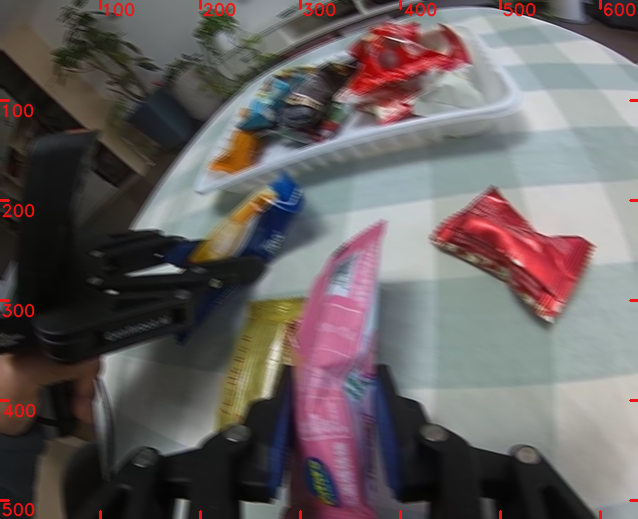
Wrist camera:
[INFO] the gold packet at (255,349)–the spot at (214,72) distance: 229.4 cm
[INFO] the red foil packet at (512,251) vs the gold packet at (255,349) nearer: the red foil packet
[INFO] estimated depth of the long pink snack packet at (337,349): 9.7 cm
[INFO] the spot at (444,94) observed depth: 17.6 cm
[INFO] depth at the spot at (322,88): 25.0 cm
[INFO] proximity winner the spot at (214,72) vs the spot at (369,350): the spot at (369,350)
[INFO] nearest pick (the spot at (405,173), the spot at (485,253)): the spot at (485,253)
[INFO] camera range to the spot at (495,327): 11.9 cm
